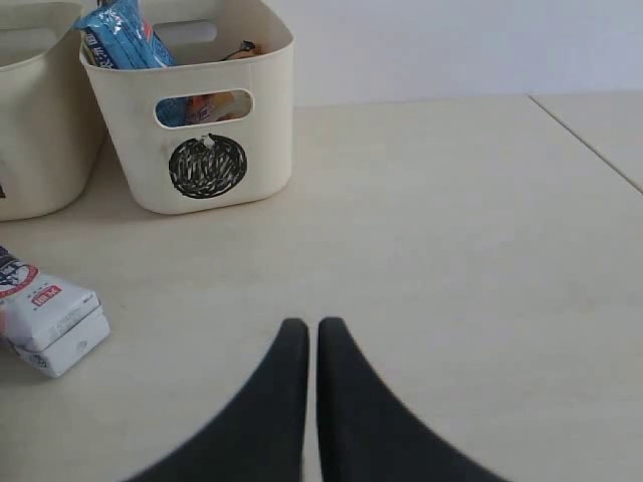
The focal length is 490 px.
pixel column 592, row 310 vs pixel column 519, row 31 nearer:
pixel column 592, row 310
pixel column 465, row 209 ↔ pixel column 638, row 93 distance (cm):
40
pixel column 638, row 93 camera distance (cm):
68
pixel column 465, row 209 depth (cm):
47
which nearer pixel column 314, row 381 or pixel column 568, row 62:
pixel column 314, row 381
